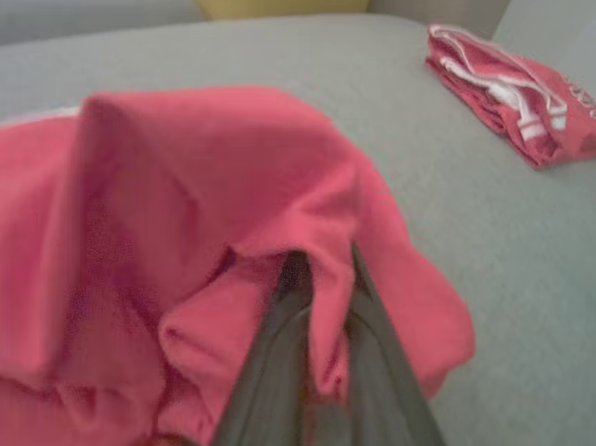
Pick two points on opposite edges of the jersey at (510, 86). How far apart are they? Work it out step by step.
Real size ≈ 20.1 cm
Edges: (439, 24), (591, 157)
Apparent size = sqrt((591 - 439)^2 + (157 - 24)^2) = 202 px
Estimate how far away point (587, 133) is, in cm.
34.0
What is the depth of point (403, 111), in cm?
30.3
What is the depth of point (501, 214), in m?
0.25
